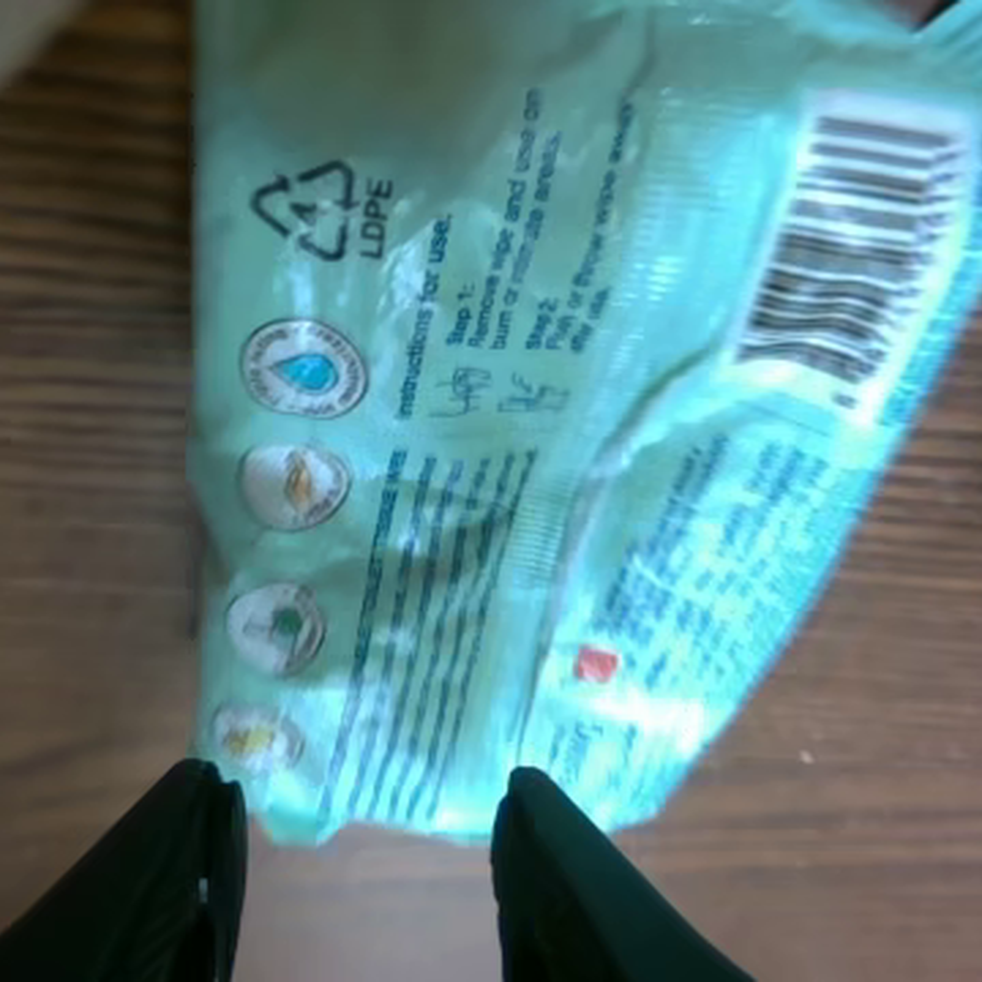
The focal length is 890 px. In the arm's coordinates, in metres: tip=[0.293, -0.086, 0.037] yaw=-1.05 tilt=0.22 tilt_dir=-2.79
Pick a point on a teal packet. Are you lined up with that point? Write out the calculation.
Teal packet: pixel (696, 140)
Spot straight below the gripper: (370, 524)
Offset right in the picture: about 0.031 m
Offset up in the picture: about 0.060 m
Picture right, in the arm's axes = (cos(yaw), sin(yaw)) = (cos(-1.05), sin(-1.05)) = (0.498, -0.867)
Picture up, in the arm's axes = (-sin(yaw), cos(yaw)) = (0.867, 0.498)
Move = offset right * picture right + offset up * picture up = 0.031 * (0.498, -0.867) + 0.060 * (0.867, 0.498) = (0.067, 0.003) m
New position = tip + move = (0.293, -0.086) + (0.067, 0.003) = (0.360, -0.083) m
Distance to move = sqrt(0.067^2 + 0.003^2) = 0.067 m
Lined up (within 0.02 m)? 0.067 >= 0.02, so no
